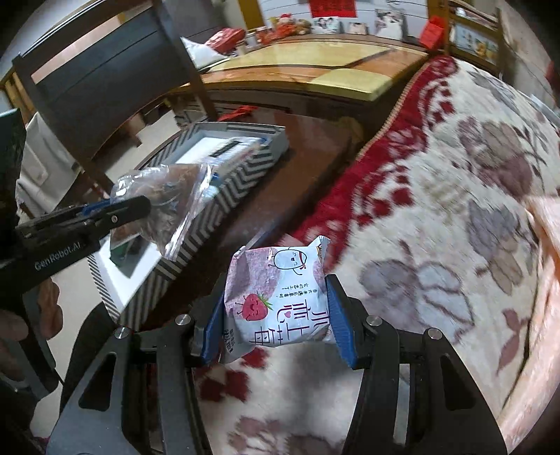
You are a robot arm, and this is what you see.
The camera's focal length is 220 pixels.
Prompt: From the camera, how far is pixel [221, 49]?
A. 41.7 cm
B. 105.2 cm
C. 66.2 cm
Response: B

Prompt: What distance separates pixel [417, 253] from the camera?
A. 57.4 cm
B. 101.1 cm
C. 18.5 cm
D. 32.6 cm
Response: C

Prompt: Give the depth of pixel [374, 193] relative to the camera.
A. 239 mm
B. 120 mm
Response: A

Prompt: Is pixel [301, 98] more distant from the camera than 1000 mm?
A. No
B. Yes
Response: A

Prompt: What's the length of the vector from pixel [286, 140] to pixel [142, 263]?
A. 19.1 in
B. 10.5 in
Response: B

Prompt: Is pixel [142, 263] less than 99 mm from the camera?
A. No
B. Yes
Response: A

